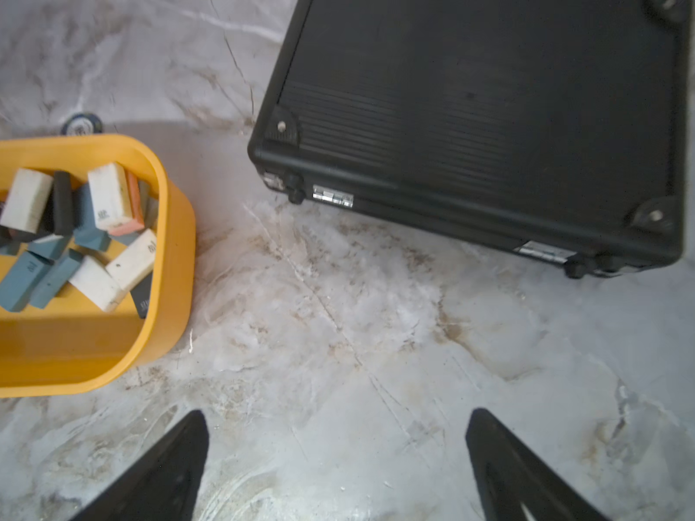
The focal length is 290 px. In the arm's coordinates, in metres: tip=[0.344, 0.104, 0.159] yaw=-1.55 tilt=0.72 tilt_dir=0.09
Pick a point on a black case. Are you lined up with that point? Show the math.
Black case: at (491, 122)
Going straight down, the gripper lands at: (351, 376)
Error right in the image ≈ 0.099 m
Error up in the image ≈ 0.164 m
Image right, in the arm's axes = (cos(yaw), sin(yaw)) = (cos(-1.55), sin(-1.55)) = (0.021, -1.000)
Image up, in the arm's axes = (-sin(yaw), cos(yaw)) = (1.000, 0.021)
Move = error right × image right + error up × image up = 0.099 × (0.021, -1.000) + 0.164 × (1.000, 0.021) = (0.166, -0.096) m
Target = tip + move = (0.344, 0.104) + (0.166, -0.096) = (0.510, 0.008) m
Length of the move = √(0.166² + (-0.096)²) = 0.192 m
Lined up (within 0.02 m)? 0.192 ≥ 0.02, so no
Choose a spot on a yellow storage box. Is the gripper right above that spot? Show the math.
Yellow storage box: at (60, 350)
Going straight down, the gripper lands at: (351, 376)
Error right in the image ≈ -0.243 m
Error up in the image ≈ 0.017 m
Image right, in the arm's axes = (cos(yaw), sin(yaw)) = (cos(-1.55), sin(-1.55)) = (0.021, -1.000)
Image up, in the arm's axes = (-sin(yaw), cos(yaw)) = (1.000, 0.021)
Move = error right × image right + error up × image up = -0.243 × (0.021, -1.000) + 0.017 × (1.000, 0.021) = (0.012, 0.243) m
Target = tip + move = (0.344, 0.104) + (0.012, 0.243) = (0.356, 0.347) m
Length of the move = √(0.012² + 0.243²) = 0.243 m
Lined up (within 0.02 m)? 0.243 ≥ 0.02, so no
